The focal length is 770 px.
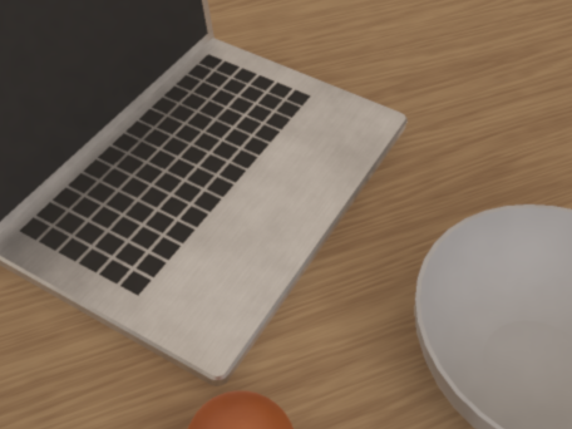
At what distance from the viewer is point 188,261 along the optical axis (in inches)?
22.30

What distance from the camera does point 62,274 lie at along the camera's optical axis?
550mm

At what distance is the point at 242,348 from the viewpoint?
20.51 inches

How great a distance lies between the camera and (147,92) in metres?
0.68

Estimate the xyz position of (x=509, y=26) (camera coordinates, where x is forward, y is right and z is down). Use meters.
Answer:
(0.818, 0.234, -0.197)

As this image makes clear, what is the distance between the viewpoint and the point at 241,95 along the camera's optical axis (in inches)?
27.34

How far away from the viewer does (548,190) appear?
2.169ft

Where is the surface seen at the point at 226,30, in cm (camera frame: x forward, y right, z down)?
(78.0, -6.1, -18.7)

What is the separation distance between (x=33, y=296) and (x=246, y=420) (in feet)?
0.69

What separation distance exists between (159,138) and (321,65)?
19.3cm

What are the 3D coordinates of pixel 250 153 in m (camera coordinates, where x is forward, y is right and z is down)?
(0.646, -0.030, -0.051)

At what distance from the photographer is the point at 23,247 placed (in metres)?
0.56

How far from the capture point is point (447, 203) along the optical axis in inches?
25.27

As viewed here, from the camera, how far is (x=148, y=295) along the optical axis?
544mm
